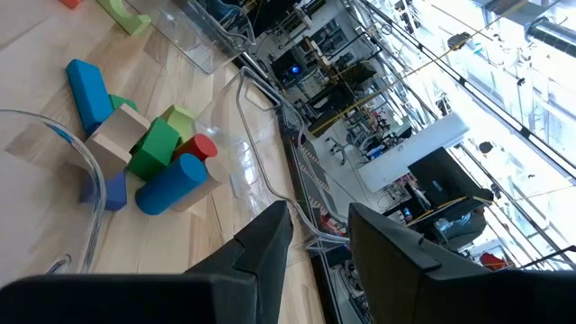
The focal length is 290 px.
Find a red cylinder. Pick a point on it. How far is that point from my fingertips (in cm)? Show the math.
Where the fingertips would meet: at (321, 213), depth ≈ 10.9 cm
Red cylinder: at (199, 145), depth ≈ 28.5 cm
Forward = object depth − fingertip depth = 28.5 − 10.9 = 17.6 cm
Right of the fingertips ≈ -10.3 cm
Down from the fingertips ≈ -3.7 cm
Distance = √(forward² + right² + down²) = √(17.6² + (-10.3)² + (-3.7)²) = 20.7 cm
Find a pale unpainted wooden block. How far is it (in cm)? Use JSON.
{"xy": [124, 127], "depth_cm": 24.8}
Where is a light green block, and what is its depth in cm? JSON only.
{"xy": [132, 22], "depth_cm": 39.8}
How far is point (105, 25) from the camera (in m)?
0.366
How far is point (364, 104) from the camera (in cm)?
450.6
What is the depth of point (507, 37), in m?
3.392
